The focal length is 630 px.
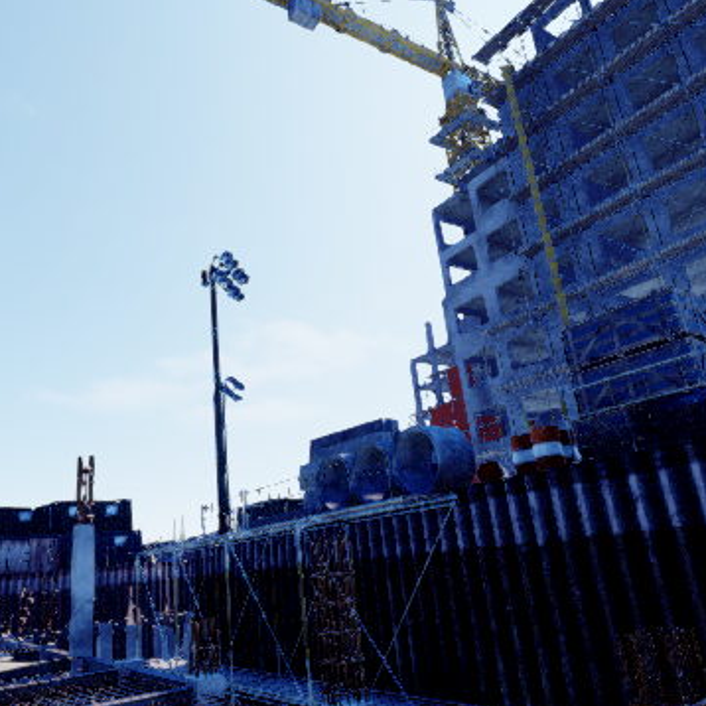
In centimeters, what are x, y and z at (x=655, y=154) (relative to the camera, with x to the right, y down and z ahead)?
(1829, -1211, 3949)

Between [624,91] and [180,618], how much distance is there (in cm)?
4073

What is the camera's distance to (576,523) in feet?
37.4

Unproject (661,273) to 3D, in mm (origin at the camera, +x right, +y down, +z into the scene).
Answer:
(16632, -4372, 35364)

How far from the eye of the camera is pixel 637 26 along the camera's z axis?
1576 inches

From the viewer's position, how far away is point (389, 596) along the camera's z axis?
1488 cm

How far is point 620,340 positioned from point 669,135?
31.5 metres

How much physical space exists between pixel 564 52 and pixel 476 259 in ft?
51.2

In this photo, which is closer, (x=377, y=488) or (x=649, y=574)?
(x=649, y=574)

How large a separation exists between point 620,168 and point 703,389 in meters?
33.9

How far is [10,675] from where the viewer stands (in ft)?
62.5

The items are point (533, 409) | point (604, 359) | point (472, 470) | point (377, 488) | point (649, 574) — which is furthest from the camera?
point (533, 409)

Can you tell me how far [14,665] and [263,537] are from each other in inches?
343

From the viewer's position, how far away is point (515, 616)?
1209 cm

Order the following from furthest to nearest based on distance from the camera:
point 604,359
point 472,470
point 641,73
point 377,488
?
point 641,73, point 377,488, point 472,470, point 604,359

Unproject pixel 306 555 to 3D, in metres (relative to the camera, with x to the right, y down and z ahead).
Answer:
(-1.35, 5.66, 17.77)

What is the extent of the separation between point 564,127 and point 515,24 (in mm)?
8868

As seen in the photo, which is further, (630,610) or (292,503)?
(292,503)

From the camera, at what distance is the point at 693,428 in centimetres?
1089

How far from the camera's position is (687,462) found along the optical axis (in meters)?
9.95

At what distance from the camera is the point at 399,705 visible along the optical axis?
524 inches

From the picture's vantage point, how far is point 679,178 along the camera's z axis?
34.8 m

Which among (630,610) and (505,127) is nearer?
(630,610)
